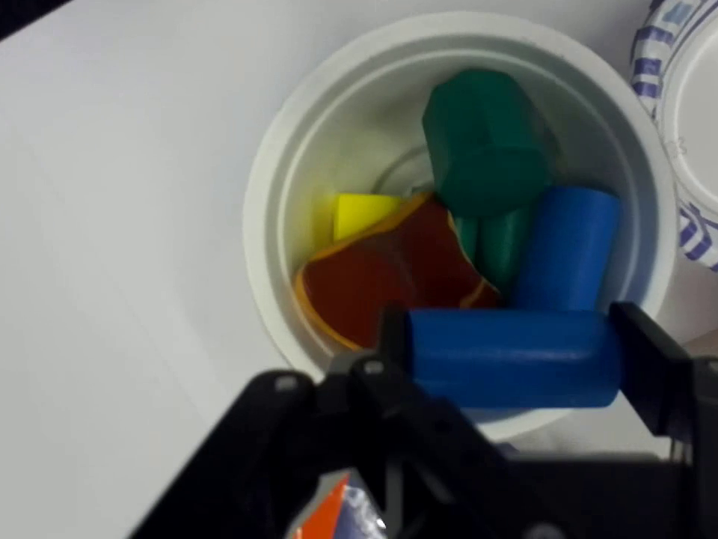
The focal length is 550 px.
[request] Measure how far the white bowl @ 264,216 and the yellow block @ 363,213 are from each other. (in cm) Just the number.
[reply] 3.8
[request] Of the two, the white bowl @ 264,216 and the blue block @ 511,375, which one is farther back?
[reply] white bowl
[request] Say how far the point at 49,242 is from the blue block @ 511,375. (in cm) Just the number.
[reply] 22.7
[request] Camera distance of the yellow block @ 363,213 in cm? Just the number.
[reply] 21.6
